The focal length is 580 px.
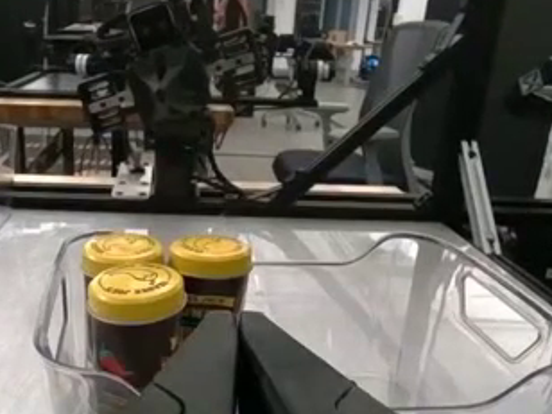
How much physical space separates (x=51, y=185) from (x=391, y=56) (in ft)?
6.482

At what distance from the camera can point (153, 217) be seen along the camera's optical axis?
0.720 meters

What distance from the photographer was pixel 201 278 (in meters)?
0.320

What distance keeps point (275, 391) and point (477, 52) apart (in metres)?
0.736

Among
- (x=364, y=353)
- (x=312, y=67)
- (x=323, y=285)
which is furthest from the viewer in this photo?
(x=312, y=67)

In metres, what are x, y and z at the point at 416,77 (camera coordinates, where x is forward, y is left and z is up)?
(0.747, -0.166, 0.155)

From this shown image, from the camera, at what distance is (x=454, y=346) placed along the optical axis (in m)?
0.489

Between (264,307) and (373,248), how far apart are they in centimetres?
20.3

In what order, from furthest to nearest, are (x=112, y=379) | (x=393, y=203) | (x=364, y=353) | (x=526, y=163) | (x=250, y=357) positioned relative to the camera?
(x=526, y=163) > (x=393, y=203) > (x=364, y=353) > (x=112, y=379) > (x=250, y=357)

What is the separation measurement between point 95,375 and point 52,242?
372 millimetres

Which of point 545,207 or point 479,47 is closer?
point 479,47

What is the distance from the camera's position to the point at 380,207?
2.613 ft

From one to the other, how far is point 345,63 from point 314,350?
13.726ft

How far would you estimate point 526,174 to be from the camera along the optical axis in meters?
3.043

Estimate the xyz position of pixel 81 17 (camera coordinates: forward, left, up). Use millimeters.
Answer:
(3142, 1079, 1052)

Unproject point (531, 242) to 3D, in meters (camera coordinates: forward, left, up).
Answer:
(0.828, -0.333, -0.049)

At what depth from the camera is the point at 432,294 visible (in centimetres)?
58.3

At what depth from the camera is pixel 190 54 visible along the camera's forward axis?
21.78 inches

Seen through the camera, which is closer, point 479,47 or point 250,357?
point 250,357

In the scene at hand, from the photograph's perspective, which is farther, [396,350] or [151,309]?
[396,350]

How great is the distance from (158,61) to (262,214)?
27.5cm

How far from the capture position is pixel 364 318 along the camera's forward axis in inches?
20.51

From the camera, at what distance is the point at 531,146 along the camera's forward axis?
9.847ft
